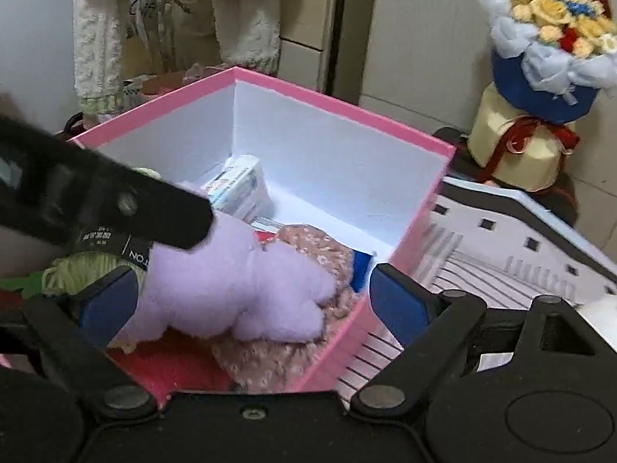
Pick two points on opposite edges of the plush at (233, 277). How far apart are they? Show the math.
Physical size ≈ 10.3 cm
Opposite edges: (146, 278), (333, 277)
Size in pixels = √((333 − 146)² + (278 − 277)²) = 187 px
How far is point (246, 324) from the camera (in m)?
0.21
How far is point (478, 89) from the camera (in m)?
0.83
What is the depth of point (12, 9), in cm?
119.1
